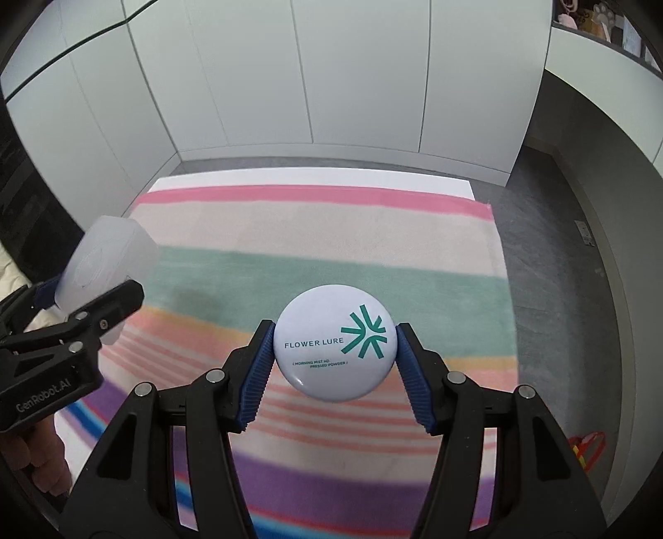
[INFO] range to the point at column 308, row 279: 24.3 cm
[INFO] distance camera to the point at column 302, row 217: 29.0 cm
[INFO] the point at column 210, row 414 distance from viewpoint: 5.5 cm
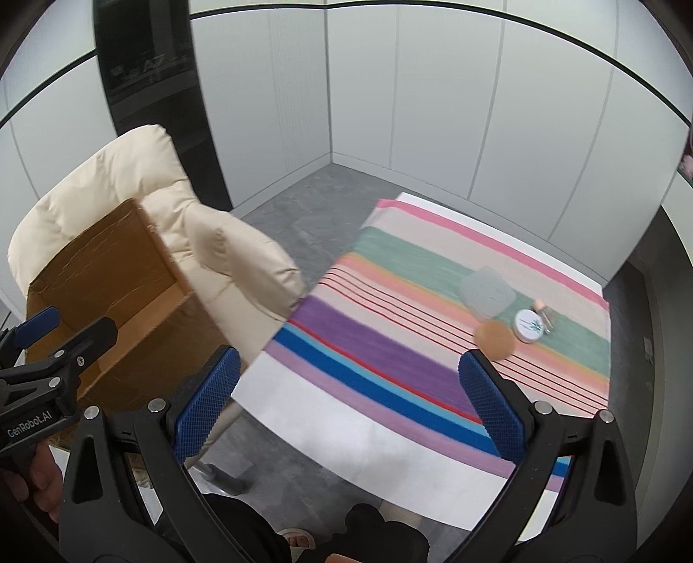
[INFO] range to the point at column 561, row 152: 74.2 cm
[INFO] distance camera to the point at column 422, row 163: 125.5 cm
[INFO] the point at column 301, row 151 distance from viewpoint: 138.9 cm
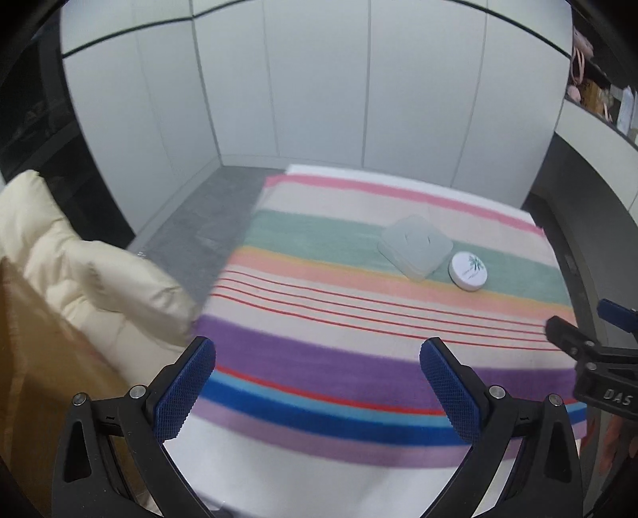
[INFO] range to the point at column 425, row 308: 26.3 cm
[INFO] distance camera to the point at column 128, row 289: 22.7 cm
[INFO] the point at column 420, row 198 distance from viewpoint: 39.3 cm
